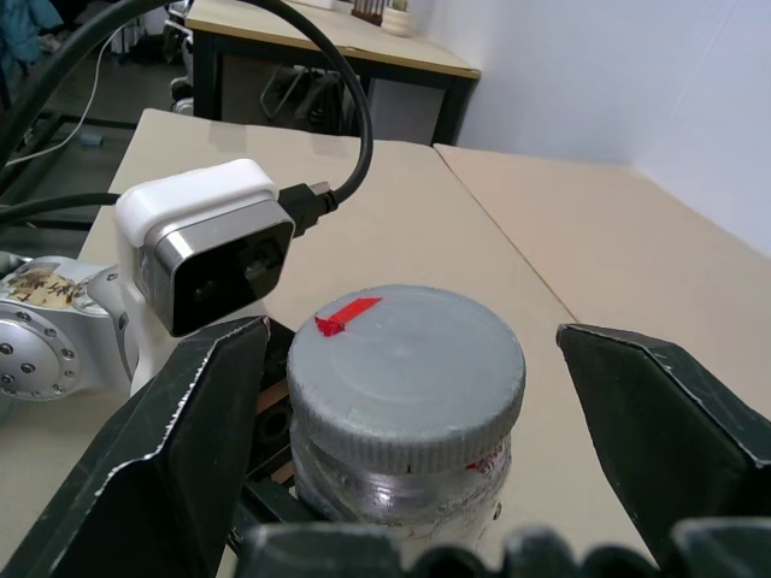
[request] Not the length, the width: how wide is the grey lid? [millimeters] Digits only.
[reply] 46
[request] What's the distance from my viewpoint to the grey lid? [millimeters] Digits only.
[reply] 87
